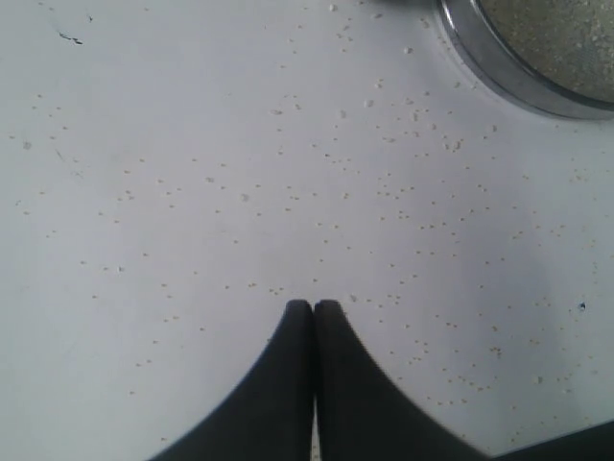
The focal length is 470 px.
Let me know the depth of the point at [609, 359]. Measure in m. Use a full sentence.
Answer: Along the camera's viewing axis, the point at [609, 359] is 0.312 m out.
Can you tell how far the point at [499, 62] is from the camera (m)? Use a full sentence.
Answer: The point at [499, 62] has a depth from the camera of 0.306 m.
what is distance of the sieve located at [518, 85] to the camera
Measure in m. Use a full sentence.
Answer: In camera coordinates, the sieve located at [518, 85] has a depth of 0.309 m.
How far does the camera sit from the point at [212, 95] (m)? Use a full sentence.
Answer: Measured from the camera, the point at [212, 95] is 0.293 m away.
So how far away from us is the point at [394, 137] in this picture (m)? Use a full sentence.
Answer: In this image, the depth of the point at [394, 137] is roughly 0.306 m.
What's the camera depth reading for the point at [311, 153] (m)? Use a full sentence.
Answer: The distance from the camera to the point at [311, 153] comes out to 0.298 m.
